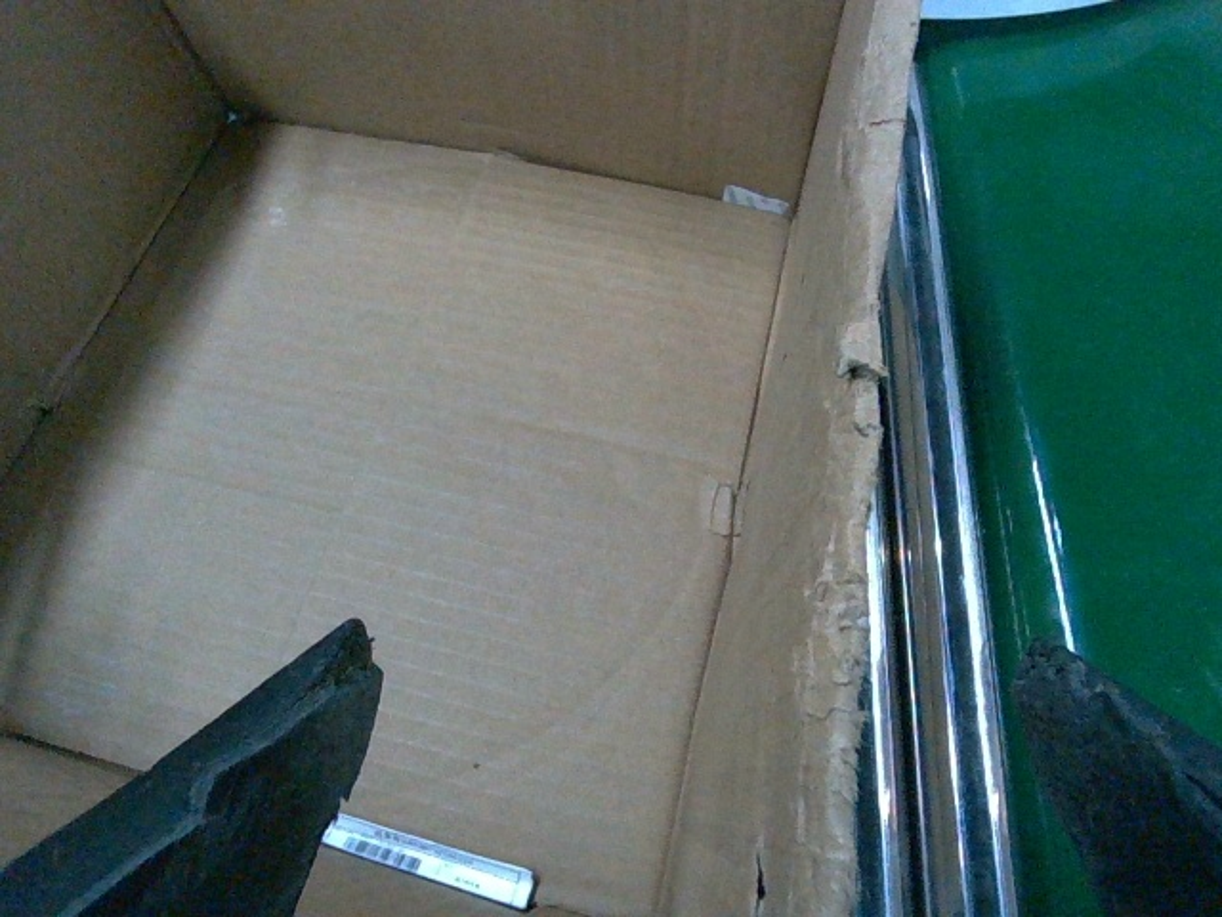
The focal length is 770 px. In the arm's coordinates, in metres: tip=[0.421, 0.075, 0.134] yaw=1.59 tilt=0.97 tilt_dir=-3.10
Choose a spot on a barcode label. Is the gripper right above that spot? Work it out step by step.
Barcode label: pixel (430, 862)
Going straight down, the gripper lands at: (670, 766)
Error right in the picture ≈ -0.079 m
Error up in the picture ≈ -0.030 m
Picture right, in the arm's axes = (cos(yaw), sin(yaw)) = (cos(1.59), sin(1.59)) = (-0.019, 1.000)
Picture up, in the arm's axes = (-sin(yaw), cos(yaw)) = (-1.000, -0.019)
Move = error right × picture right + error up × picture up = -0.079 × (-0.019, 1.000) + (-0.030) × (-1.000, -0.019) = (0.032, -0.078) m
Target = tip + move = (0.421, 0.075) + (0.032, -0.078) = (0.453, -0.003) m
Distance to move = √(0.032² + (-0.078)²) = 0.084 m
Lined up (within 0.02 m)? 0.084 ≥ 0.02, so no
